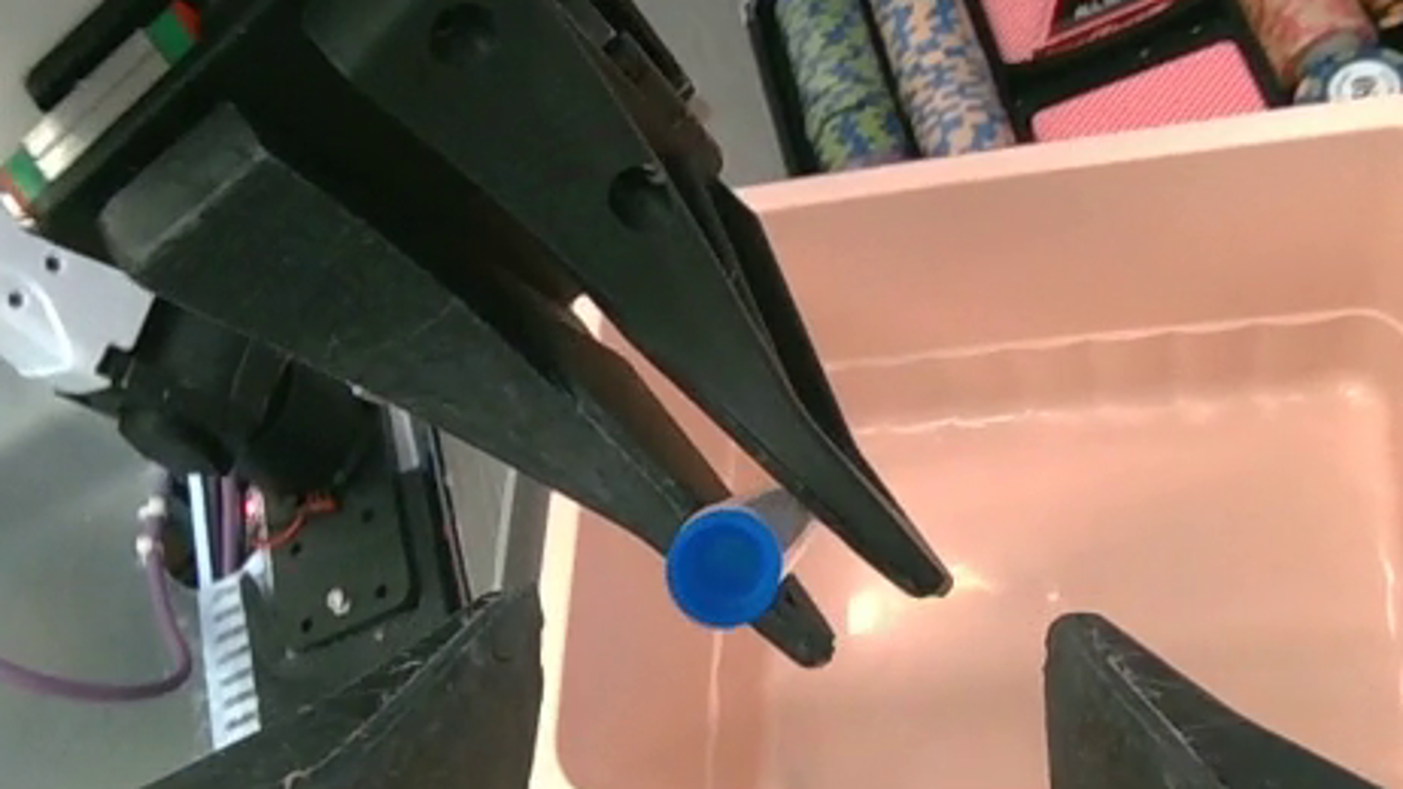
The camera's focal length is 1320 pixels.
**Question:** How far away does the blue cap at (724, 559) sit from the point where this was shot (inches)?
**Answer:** About 5.8 inches.

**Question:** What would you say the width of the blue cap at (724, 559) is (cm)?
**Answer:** About 1.3 centimeters.

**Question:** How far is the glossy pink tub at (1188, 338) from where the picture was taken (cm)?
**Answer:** About 48.7 centimeters.

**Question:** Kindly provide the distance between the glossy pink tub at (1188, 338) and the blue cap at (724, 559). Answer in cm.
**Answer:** About 37.6 centimeters.

